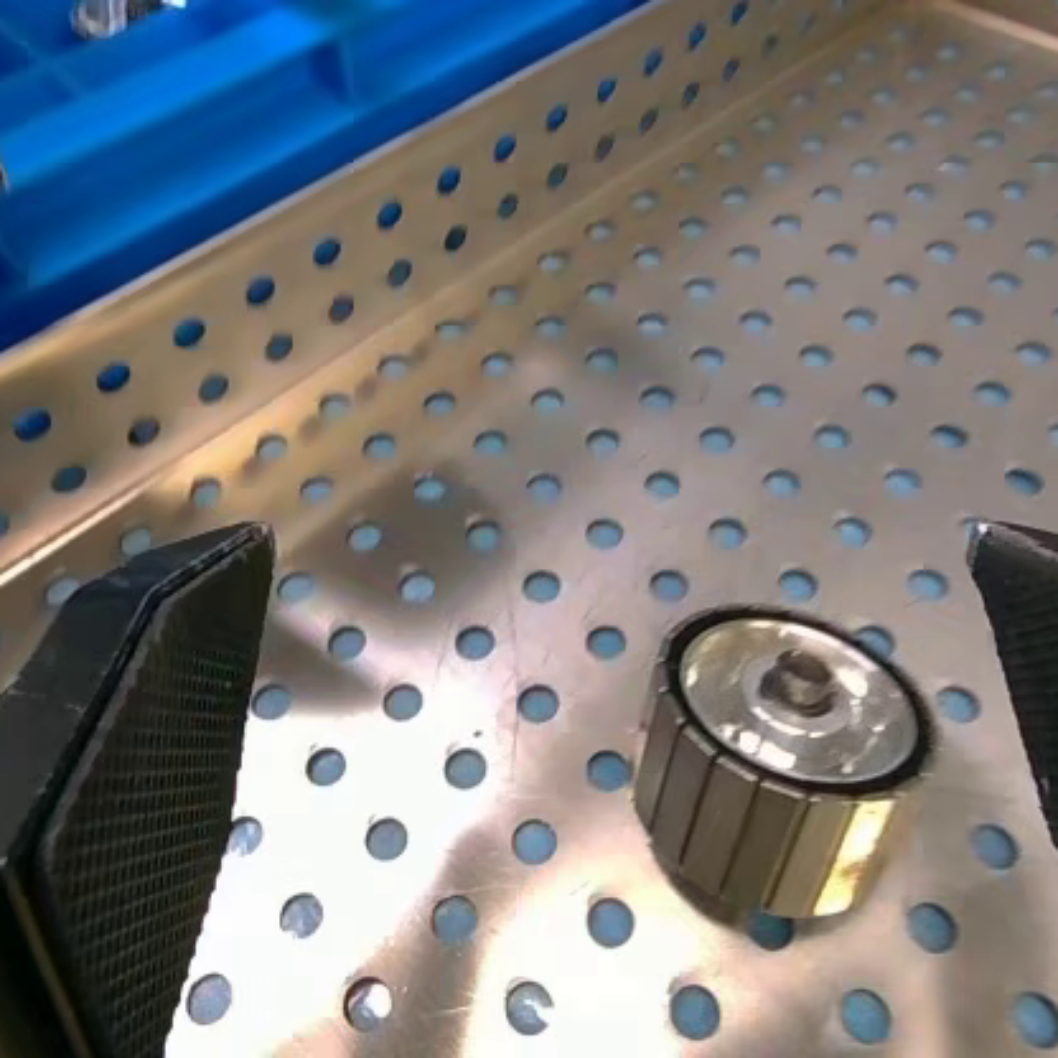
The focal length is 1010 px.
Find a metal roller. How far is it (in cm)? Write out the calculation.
Location: (784, 754)
Opposite edges: (759, 909), (806, 622)
Span in the image = sqrt((806 - 759)^2 + (909 - 622)^2) = 291 px
Physical span ≈ 3.7 cm
Distance = focal length * physical span / span in the image = 1010 * 3.7 / 291 = 12.8 cm
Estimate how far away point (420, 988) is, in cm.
13.4
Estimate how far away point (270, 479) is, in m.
0.191
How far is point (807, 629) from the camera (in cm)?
13.8
